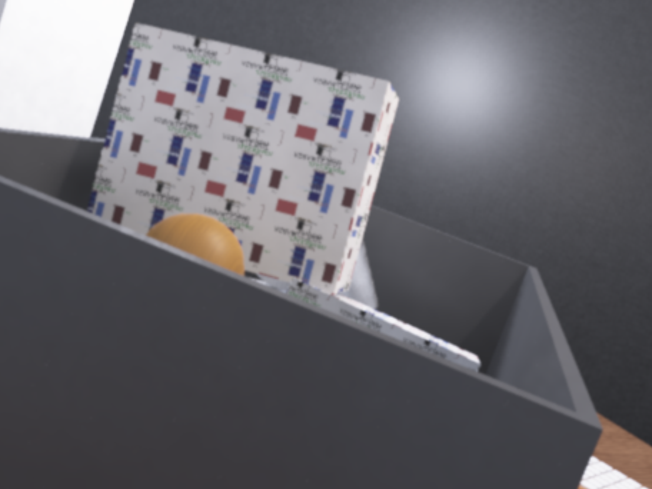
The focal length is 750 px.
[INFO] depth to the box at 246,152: 57 cm.
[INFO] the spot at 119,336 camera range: 36 cm.
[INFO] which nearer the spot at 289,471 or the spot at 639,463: The spot at 289,471.
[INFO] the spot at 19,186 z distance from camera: 37 cm.
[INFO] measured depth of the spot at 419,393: 32 cm.
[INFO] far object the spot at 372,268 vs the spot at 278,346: The spot at 372,268.
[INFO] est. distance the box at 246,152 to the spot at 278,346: 26 cm.
